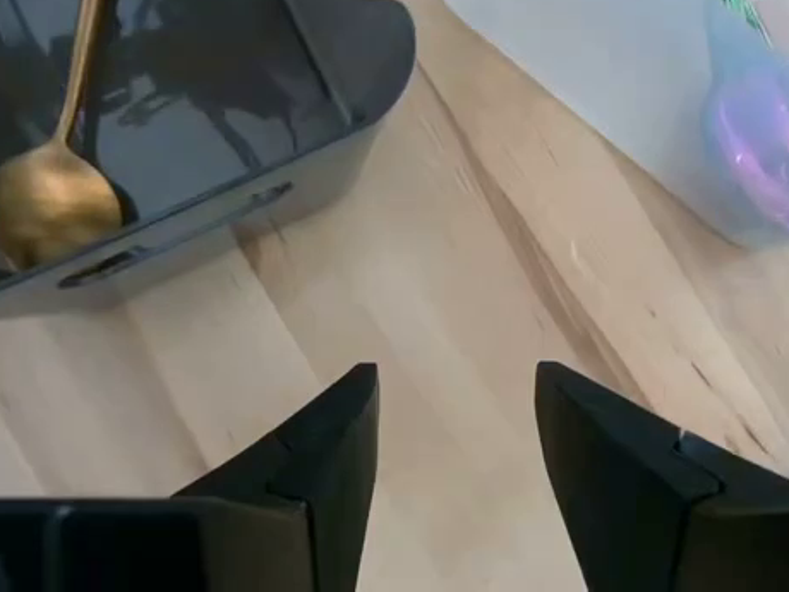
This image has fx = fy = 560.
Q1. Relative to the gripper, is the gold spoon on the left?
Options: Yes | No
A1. Yes

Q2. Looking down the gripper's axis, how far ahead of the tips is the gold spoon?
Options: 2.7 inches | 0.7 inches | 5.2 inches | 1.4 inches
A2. 2.7 inches

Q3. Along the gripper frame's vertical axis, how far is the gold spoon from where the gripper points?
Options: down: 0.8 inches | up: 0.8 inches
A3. up: 0.8 inches

